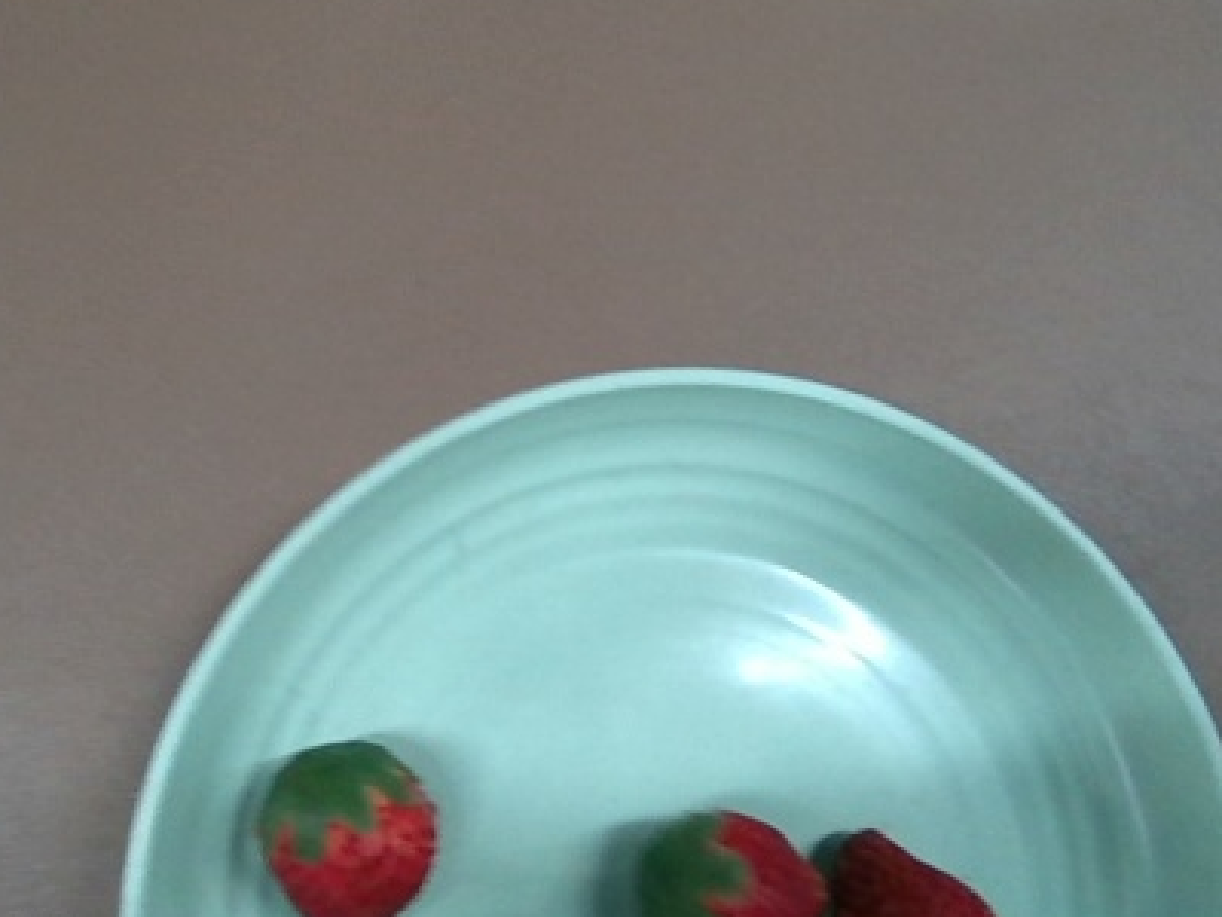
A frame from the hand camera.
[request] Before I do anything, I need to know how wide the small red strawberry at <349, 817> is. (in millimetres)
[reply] about 31 mm
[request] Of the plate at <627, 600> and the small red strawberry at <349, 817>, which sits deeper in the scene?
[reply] the plate
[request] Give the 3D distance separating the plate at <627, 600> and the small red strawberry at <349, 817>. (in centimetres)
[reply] about 6.8 cm
